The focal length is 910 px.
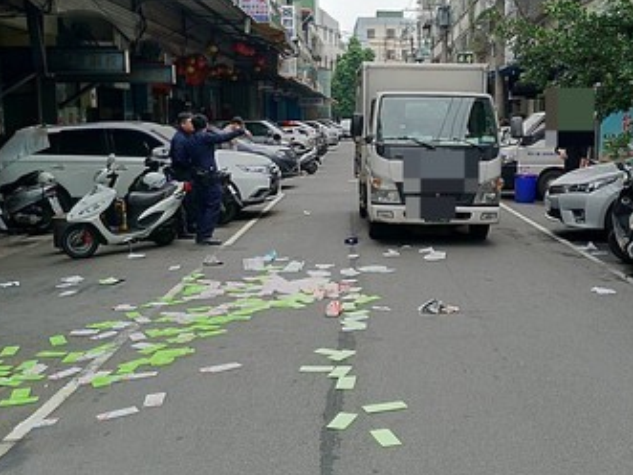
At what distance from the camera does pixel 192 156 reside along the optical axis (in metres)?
13.3

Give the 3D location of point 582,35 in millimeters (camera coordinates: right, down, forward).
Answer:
(3780, -2876, 12678)

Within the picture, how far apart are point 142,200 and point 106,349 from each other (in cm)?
574

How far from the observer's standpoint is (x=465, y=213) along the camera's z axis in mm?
12657

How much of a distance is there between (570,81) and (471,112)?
181cm

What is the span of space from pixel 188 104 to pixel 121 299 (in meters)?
29.4

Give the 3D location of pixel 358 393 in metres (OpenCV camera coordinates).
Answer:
(0.28, 1.02, 5.97)

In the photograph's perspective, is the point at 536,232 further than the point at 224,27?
No

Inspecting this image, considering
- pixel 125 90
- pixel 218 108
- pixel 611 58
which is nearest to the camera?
pixel 611 58

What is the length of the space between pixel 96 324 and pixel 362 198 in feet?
25.4

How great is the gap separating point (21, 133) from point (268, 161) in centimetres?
430

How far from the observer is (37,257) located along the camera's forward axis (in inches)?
511

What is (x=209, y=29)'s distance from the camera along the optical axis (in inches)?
1318

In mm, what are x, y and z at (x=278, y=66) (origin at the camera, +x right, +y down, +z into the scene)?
(-1927, -8736, 46752)

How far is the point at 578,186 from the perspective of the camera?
43.0 ft

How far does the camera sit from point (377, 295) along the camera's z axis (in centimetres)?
929

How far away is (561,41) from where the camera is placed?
13339mm

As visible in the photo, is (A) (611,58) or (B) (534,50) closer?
(A) (611,58)

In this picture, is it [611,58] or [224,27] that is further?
[224,27]

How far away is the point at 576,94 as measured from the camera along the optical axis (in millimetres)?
14023

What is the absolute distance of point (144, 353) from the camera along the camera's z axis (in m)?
7.27

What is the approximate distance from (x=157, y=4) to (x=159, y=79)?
16.6ft

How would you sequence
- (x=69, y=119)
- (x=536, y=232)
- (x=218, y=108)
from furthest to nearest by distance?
(x=218, y=108)
(x=69, y=119)
(x=536, y=232)
